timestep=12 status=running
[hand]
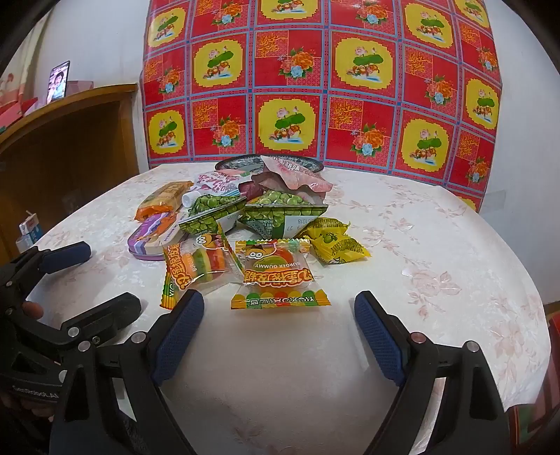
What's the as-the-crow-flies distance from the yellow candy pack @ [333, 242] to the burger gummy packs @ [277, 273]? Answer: about 56 mm
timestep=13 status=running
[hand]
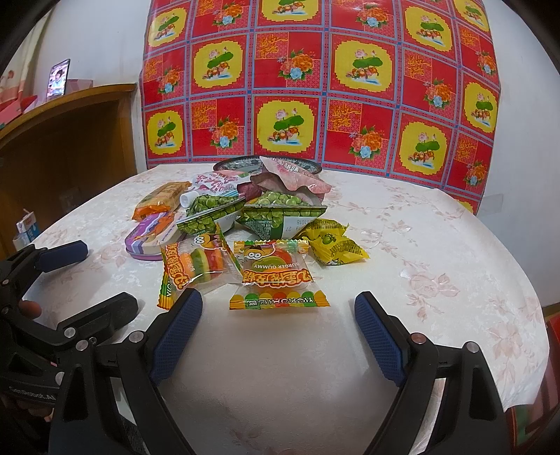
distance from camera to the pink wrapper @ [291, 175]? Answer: about 174 mm
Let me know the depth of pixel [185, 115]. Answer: about 396 mm
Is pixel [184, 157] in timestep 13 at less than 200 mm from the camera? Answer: no
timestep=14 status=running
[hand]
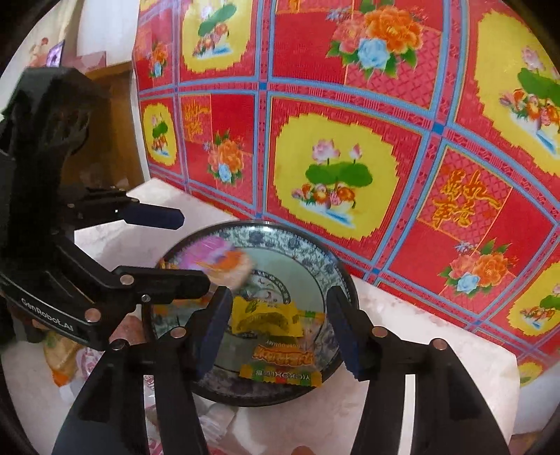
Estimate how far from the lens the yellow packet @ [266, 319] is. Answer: about 136 mm
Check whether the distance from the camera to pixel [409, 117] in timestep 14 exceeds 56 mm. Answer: yes
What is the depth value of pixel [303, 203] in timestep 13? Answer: about 155 mm
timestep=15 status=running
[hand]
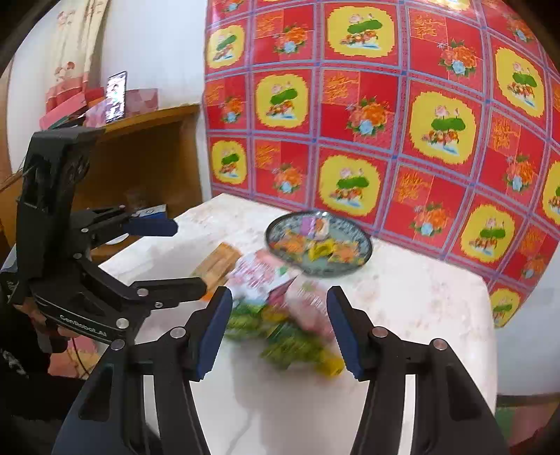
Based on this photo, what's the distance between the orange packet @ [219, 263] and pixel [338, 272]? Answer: about 159 mm
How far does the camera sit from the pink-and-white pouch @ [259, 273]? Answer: about 255 mm
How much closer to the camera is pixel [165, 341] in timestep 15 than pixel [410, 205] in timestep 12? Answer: 182 mm
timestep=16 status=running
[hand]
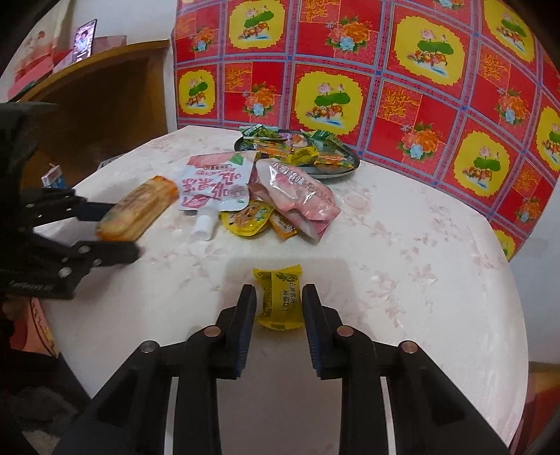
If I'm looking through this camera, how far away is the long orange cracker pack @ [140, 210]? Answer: about 158 mm
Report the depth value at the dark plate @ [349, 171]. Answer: about 236 mm
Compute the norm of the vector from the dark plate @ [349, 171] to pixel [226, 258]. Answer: about 172 mm
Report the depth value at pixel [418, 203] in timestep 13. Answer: about 263 mm
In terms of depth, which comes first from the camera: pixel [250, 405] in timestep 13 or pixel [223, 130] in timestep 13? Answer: pixel [250, 405] in timestep 13
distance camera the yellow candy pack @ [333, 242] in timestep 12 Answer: about 150 mm
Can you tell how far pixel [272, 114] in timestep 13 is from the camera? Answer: about 377 mm
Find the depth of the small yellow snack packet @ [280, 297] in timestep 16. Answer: about 118 mm
